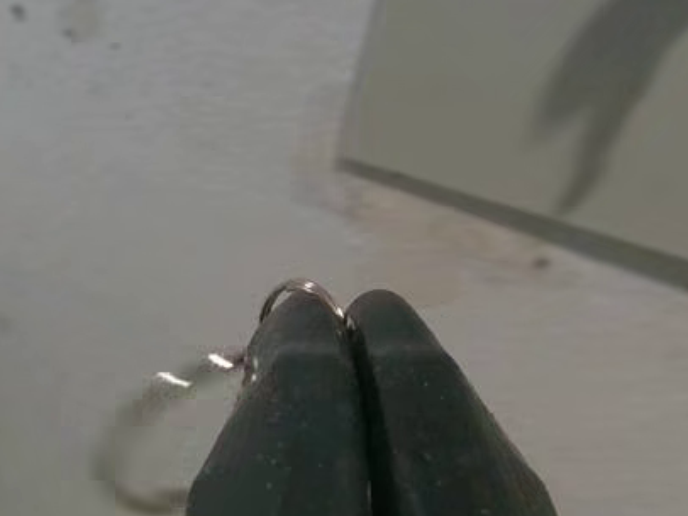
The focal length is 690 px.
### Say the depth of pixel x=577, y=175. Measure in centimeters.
I'd estimate 26.2cm.

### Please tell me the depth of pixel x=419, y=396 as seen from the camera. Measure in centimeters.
Roughly 7.0cm.

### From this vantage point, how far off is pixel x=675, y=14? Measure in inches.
Maybe 9.2in.

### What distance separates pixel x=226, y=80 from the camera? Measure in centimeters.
It's about 31.2cm away.

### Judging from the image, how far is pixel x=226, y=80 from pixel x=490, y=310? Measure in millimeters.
The distance is about 155mm.

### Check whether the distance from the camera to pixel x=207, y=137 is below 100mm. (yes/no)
no

